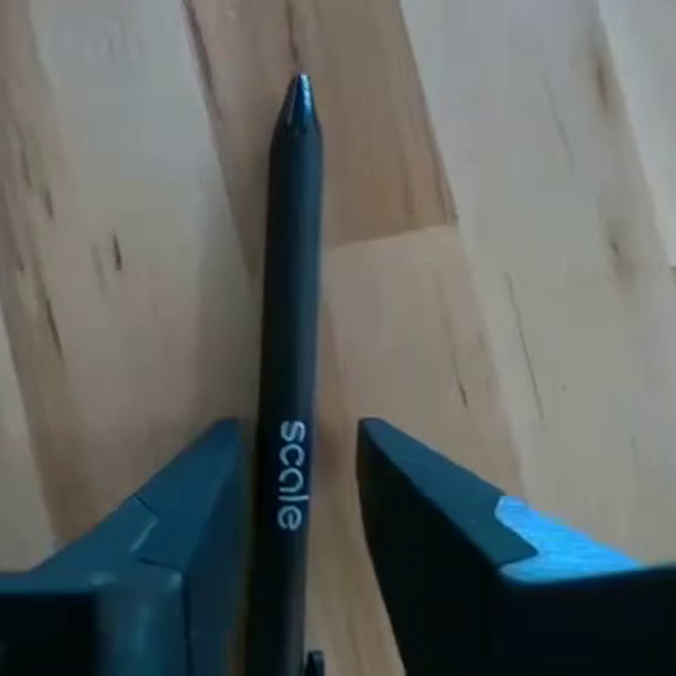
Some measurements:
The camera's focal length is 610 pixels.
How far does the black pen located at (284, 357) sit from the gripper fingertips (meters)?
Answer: ~0.016 meters
